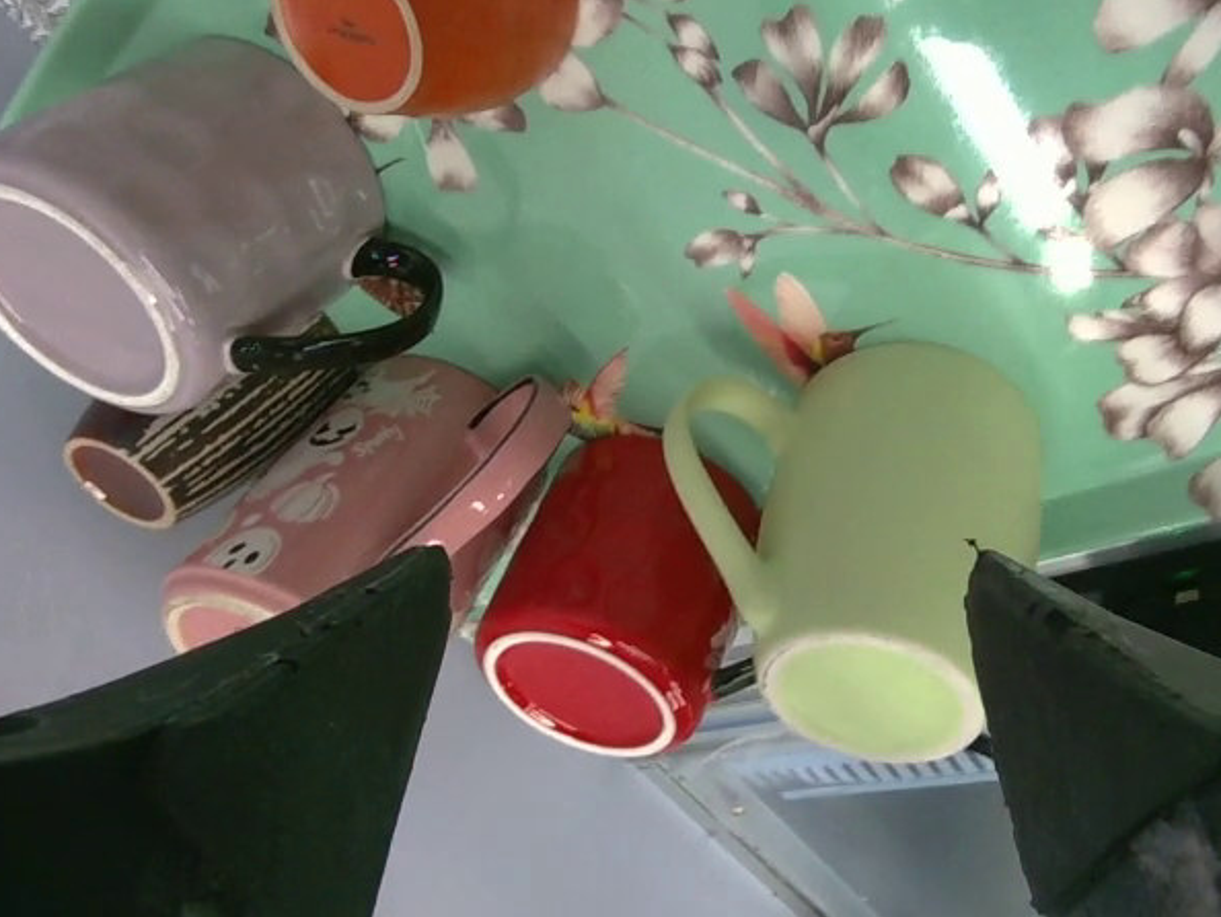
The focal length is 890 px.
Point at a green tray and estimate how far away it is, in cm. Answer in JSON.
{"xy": [654, 163], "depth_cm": 25.7}
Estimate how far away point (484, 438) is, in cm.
31.6
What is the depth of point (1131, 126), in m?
0.214
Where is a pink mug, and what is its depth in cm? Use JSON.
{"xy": [412, 471], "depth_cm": 29.6}
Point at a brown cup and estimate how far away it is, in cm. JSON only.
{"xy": [157, 465], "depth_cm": 28.5}
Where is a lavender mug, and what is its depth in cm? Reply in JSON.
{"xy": [163, 214], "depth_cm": 22.8}
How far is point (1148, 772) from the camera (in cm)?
8.4
